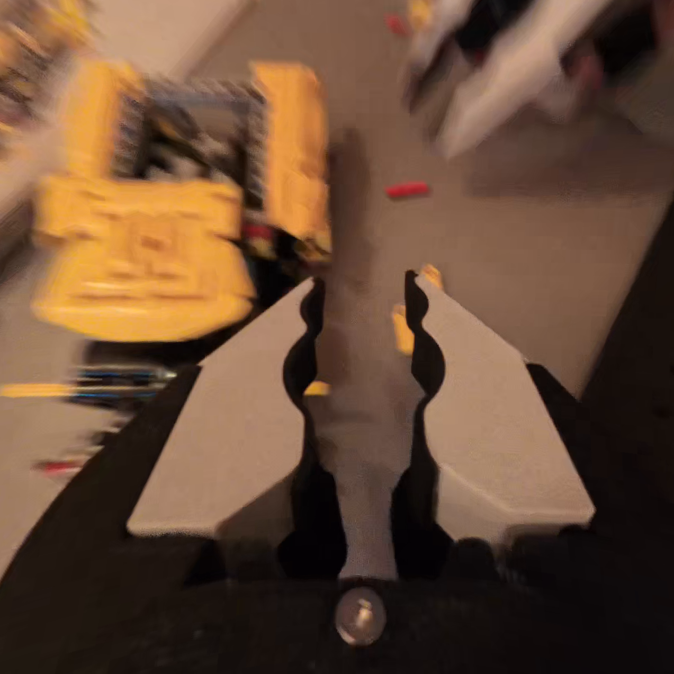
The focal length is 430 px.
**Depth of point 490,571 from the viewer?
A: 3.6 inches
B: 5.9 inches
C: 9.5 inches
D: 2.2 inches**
D

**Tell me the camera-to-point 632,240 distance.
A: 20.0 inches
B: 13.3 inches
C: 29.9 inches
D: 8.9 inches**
D

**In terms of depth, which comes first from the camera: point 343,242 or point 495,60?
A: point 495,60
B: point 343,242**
A

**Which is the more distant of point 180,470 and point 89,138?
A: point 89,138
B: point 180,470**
A

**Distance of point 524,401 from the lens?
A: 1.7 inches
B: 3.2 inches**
B

